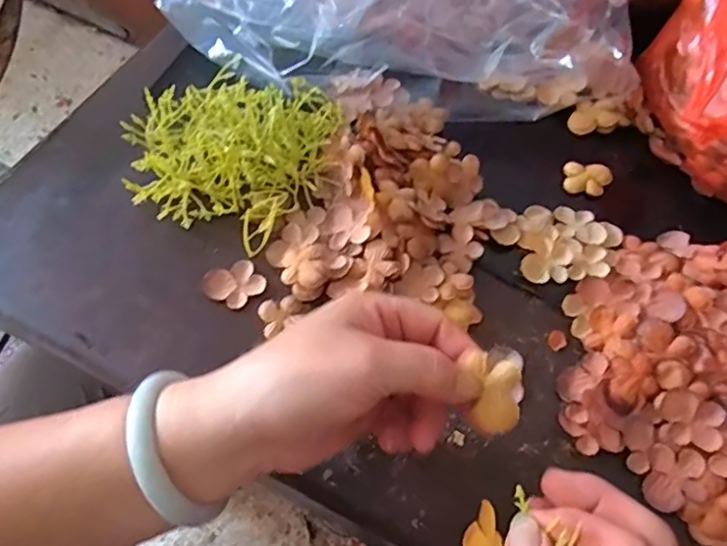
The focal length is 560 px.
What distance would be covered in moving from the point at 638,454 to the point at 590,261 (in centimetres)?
12.9

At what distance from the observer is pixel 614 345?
349 millimetres

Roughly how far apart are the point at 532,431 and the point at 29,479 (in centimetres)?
26.3

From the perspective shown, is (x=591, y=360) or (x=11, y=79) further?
(x=11, y=79)

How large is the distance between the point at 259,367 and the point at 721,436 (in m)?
0.262

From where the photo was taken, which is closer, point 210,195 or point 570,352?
point 570,352

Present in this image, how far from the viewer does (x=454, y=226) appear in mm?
387

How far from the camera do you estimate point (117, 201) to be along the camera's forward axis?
1.295 feet

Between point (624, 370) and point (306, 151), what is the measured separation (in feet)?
0.842

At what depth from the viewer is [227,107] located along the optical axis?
1.334 ft

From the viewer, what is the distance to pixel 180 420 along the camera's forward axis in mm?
241

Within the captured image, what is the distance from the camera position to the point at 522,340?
1.179 feet

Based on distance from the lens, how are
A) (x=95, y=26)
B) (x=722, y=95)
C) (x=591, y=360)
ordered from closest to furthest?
(x=591, y=360), (x=722, y=95), (x=95, y=26)

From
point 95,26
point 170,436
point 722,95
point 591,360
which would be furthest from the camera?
point 95,26

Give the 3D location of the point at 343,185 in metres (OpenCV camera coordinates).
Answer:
(-0.014, -0.062, 0.393)

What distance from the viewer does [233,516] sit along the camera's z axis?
1008mm

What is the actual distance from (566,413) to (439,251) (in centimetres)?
13.1

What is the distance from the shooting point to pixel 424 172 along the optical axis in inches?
15.70

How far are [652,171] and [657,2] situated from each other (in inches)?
6.46

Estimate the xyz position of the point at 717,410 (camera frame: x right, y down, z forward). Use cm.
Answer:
(20.4, 7.9, 32.1)

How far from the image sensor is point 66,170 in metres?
0.412

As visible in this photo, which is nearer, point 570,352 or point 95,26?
point 570,352

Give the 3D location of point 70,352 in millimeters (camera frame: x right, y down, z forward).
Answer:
(-182, 49, 347)
